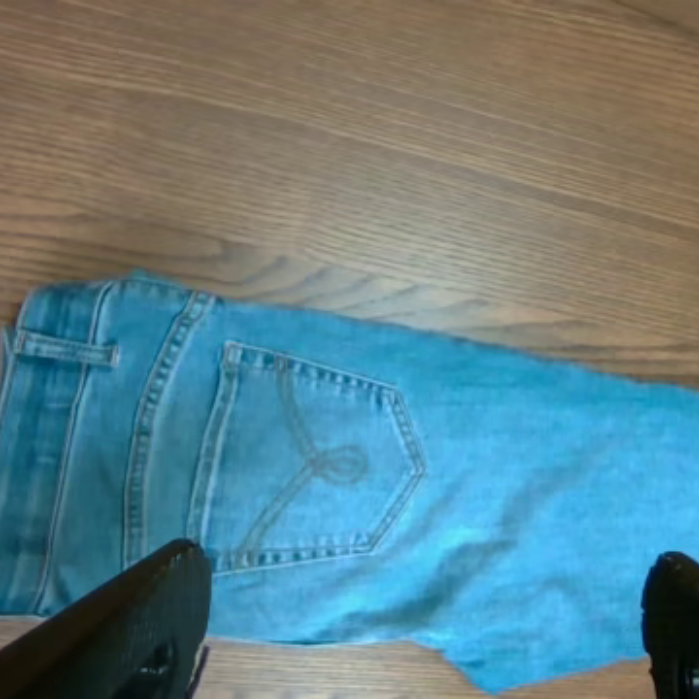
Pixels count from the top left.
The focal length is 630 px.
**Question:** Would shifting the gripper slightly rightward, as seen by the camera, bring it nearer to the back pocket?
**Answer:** no

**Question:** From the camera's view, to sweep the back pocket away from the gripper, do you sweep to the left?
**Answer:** yes

